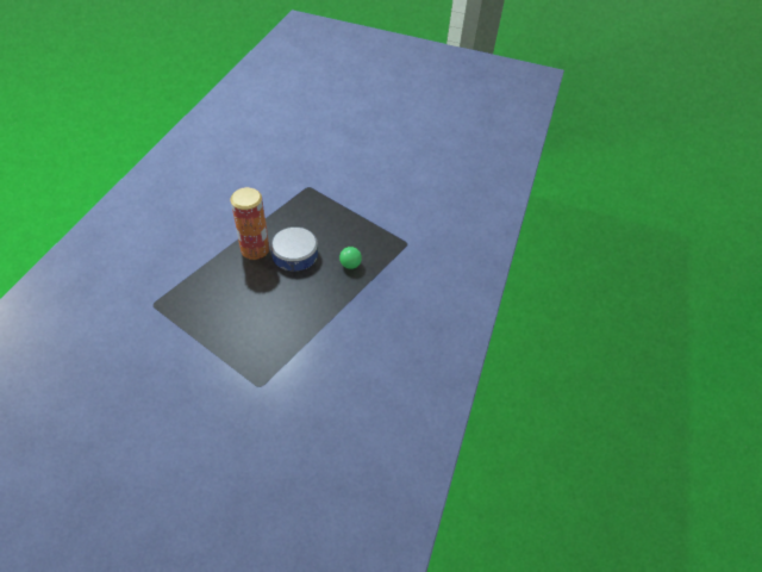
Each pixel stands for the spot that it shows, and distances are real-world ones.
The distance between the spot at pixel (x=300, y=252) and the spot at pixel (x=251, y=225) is 3.9 inches.
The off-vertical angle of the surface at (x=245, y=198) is 90 deg.
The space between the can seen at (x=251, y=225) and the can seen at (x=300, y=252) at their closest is 0.3 inches.
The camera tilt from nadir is 39 deg.
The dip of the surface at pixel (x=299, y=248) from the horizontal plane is 0 deg.
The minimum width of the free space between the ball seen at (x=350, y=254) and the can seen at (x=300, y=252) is 1.7 inches.
